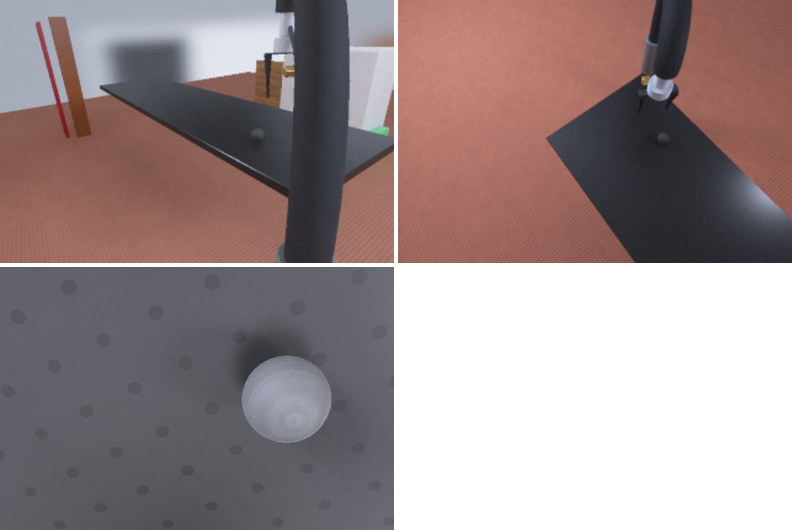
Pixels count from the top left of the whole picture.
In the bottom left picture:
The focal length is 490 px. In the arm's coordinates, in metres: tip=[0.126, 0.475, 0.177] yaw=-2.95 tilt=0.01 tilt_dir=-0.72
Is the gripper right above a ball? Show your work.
Ball: pixel (287, 399)
Where the gripper would land: (179, 277)
Gap right in the image ≈ 0.050 m
Gap up in the image ≈ -0.043 m
Image right, in the arm's axes = (cos(yaw), sin(yaw)) = (cos(-2.95), sin(-2.95)) = (-0.982, -0.190)
Image up, in the arm's axes = (-sin(yaw), cos(yaw)) = (0.190, -0.982)
Move = gap right × image right + gap up × image up = 0.050 × (-0.982, -0.190) + (-0.043) × (0.190, -0.982) = (-0.057, 0.033) m
New position = tip + move = (0.126, 0.475) + (-0.057, 0.033) = (0.069, 0.508) m
Length of the move = √((-0.057)² + 0.033²) = 0.066 m
Lined up (within 0.02 m)? 0.066 ≥ 0.02, so no
